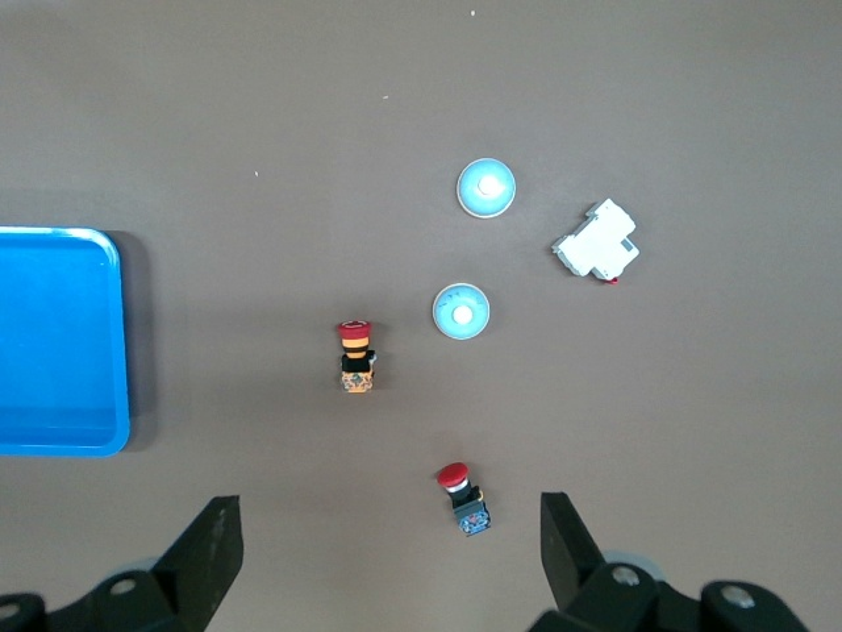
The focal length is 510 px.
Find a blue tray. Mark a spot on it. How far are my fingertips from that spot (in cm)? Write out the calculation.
Where the fingertips would meet: at (390, 503), depth ~ 16.4 cm
Blue tray: at (62, 341), depth ~ 60.0 cm
Ahead = object depth - fingertip depth = 60.0 - 16.4 = 43.6 cm
Right of the fingertips ~ -41.9 cm
Down from the fingertips ~ -3.2 cm
Total distance = sqrt(ahead**2 + right**2 + down**2) = sqrt(43.6**2 + (-41.9)**2 + (-3.2)**2) = 60.6 cm
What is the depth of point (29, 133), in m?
0.569
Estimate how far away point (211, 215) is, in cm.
57.8
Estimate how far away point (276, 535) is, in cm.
62.9
